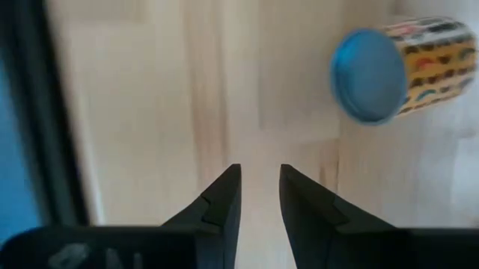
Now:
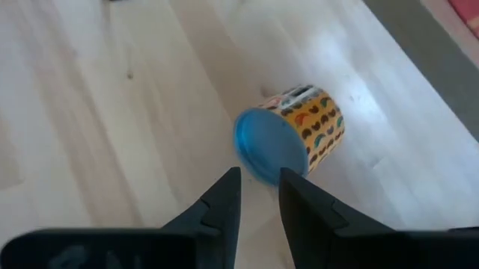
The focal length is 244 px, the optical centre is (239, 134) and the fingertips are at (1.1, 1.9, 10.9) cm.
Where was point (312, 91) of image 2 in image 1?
[457, 34]
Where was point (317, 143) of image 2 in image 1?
[421, 97]
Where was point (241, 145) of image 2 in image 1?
[339, 63]
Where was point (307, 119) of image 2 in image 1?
[428, 68]
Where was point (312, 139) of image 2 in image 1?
[418, 90]
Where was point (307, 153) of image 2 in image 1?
[403, 103]
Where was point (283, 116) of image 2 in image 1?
[402, 54]
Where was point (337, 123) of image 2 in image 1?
[460, 84]
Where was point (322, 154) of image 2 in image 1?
[417, 108]
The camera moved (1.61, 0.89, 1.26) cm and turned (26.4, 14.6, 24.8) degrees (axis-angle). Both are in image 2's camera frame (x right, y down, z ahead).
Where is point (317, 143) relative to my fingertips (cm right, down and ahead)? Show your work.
Match in image 1: (421, 97)
Lens distortion: small, but the parallax is too slight for a reliable depth
Estimated depth ≈ 15.9 cm
Right of the camera = (x − centre x) × depth / focal length = (317 − 239) × 15.9 / 244 = 5.1 cm
Down from the camera = (y − centre y) × depth / focal length = (143 − 134) × 15.9 / 244 = 0.6 cm
From the fingertips = (right, down, depth) − fingertips = (5.1, 0.6, 15.9) − (1.1, 1.9, 10.9) = (4.0, -1.3, 5.0) cm
Is that point where the fingertips would close? no
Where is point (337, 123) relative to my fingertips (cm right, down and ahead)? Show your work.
Match in image 1: (460, 84)
Lens distortion: small, but the parallax is too slight for a reliable depth
Estimated depth ≈ 17.8 cm
Right of the camera = (x − centre x) × depth / focal length = (337 − 239) × 17.8 / 244 = 7.1 cm
Down from the camera = (y − centre y) × depth / focal length = (123 − 134) × 17.8 / 244 = -0.8 cm
From the fingertips = (right, down, depth) − fingertips = (7.1, -0.8, 17.8) − (1.1, 1.9, 10.9) = (6.0, -2.7, 6.9) cm
Is that point where the fingertips would close? no
